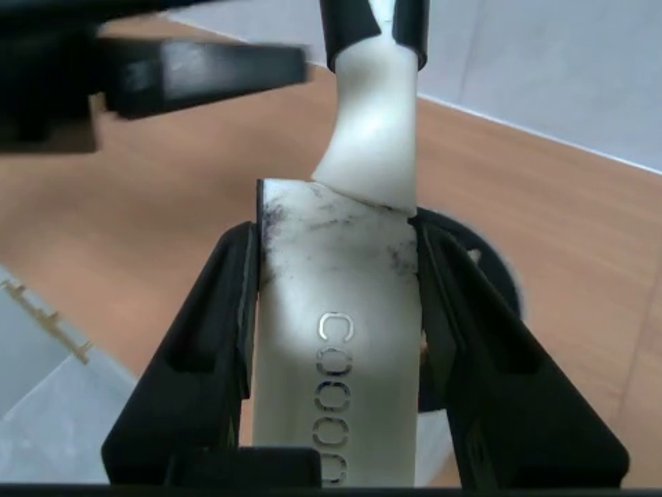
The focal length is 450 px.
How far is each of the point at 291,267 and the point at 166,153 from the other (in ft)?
2.094

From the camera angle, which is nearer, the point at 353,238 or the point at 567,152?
the point at 353,238

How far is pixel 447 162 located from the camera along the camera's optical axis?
2.128ft

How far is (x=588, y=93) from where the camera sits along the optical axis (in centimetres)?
59.2

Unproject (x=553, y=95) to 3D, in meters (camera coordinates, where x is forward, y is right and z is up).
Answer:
(0.618, 0.297, 0.205)

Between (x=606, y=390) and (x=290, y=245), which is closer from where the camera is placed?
(x=290, y=245)

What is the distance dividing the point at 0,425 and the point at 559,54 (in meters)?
1.559

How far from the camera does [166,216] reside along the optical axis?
0.595m

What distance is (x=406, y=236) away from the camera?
125mm

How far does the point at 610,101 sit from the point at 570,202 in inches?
5.26

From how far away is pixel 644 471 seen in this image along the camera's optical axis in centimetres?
39.0

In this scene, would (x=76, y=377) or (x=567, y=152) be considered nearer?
(x=567, y=152)

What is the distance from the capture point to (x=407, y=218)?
0.127 m

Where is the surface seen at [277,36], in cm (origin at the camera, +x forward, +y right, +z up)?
(80.2, -9.8, 38.3)

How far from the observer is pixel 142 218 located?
0.592 metres

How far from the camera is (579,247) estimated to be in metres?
0.552

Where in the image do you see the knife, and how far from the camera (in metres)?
(373, 124), 0.125 metres
